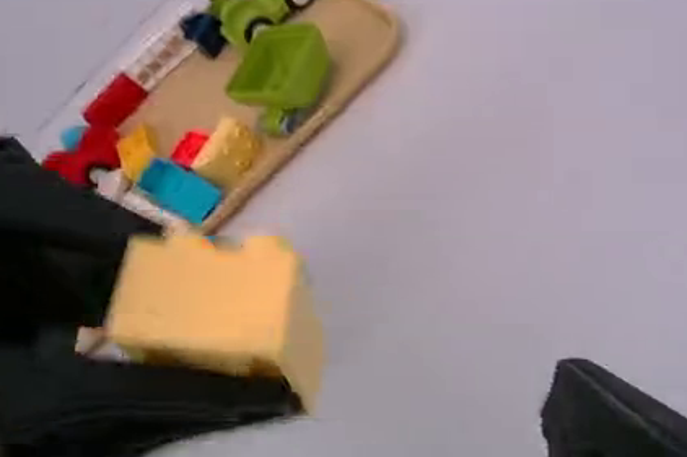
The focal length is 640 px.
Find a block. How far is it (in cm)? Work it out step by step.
Location: (228, 153)
Opposite edges: (210, 181), (246, 126)
Size in the image = sqrt((246 - 210)**2 + (181 - 126)**2) = 66 px
Real size ~ 5.0 cm
Distance = focal length * real size / size in the image = 640 * 5.0 / 66 = 48.5 cm
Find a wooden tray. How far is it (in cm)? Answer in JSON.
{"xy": [189, 100], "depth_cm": 60.5}
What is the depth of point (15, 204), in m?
0.14
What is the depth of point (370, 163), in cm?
42.0
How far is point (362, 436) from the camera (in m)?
0.32
